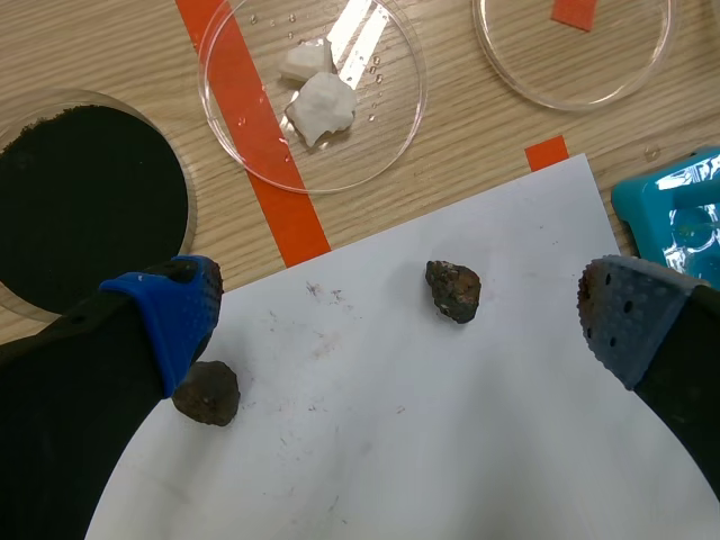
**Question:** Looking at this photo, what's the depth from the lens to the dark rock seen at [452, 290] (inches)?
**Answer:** 6.8 inches

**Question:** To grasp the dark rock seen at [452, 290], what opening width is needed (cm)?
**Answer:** 2.0 centimeters

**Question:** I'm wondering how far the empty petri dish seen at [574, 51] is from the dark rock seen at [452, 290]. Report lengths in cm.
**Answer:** 12.7 centimeters

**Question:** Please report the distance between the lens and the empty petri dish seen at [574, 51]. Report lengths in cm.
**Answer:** 19.9 centimeters

